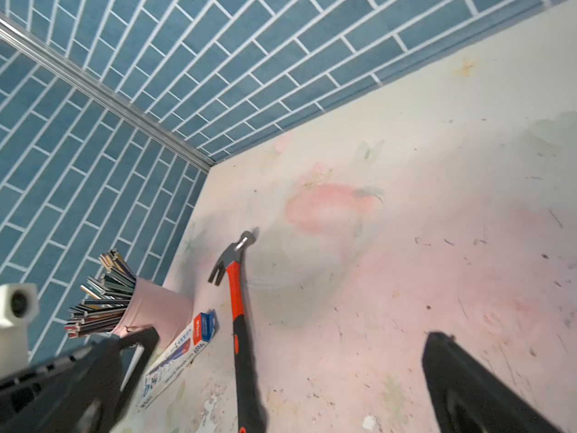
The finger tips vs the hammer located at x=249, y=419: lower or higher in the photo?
Higher.
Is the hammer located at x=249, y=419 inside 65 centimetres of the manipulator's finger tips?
Yes.
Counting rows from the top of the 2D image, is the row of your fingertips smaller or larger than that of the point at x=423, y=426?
Smaller.
